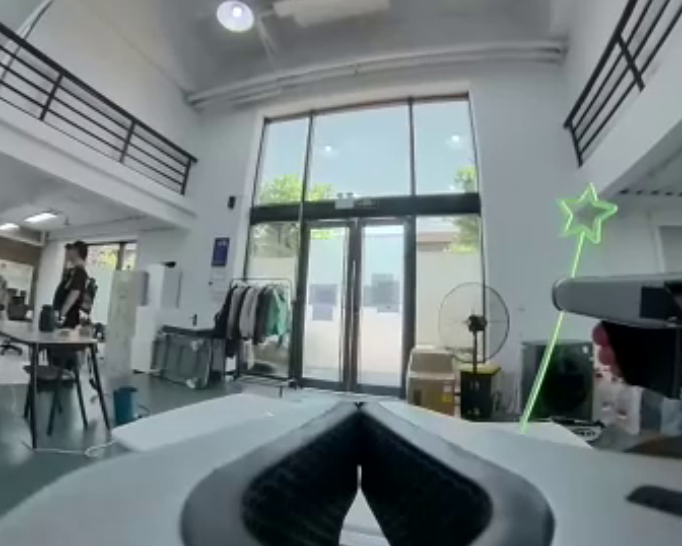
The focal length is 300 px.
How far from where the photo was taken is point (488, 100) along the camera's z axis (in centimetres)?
393.8

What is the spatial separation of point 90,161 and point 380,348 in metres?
4.56

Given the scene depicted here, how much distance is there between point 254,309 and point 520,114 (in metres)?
4.77

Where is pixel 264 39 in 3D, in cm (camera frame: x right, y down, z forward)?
(-128.4, -377.1, 412.6)

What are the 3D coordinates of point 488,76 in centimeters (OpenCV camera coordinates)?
(232.2, -311.0, 397.7)

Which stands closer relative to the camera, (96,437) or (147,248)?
(96,437)

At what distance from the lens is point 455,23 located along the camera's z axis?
388.3 centimetres

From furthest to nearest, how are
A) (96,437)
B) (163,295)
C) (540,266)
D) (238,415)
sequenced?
(163,295) > (540,266) > (96,437) > (238,415)

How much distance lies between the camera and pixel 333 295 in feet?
14.72

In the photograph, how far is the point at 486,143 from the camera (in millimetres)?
3879

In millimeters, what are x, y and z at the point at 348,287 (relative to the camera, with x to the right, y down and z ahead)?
(102, 208, 4435)

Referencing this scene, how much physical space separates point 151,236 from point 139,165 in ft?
5.04

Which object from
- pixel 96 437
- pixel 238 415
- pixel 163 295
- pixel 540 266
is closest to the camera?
pixel 238 415

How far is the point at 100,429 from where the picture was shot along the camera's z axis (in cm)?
214.2

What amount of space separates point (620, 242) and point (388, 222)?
10.704ft

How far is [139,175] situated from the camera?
3.87 m

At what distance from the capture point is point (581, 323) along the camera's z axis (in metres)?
3.23

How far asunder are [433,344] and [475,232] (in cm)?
166.6

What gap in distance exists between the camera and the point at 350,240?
4529 mm

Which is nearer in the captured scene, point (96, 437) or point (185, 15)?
point (96, 437)

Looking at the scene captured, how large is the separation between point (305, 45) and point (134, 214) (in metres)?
4.18

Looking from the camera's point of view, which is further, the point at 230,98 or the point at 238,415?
the point at 230,98

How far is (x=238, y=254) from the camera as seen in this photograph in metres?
4.75
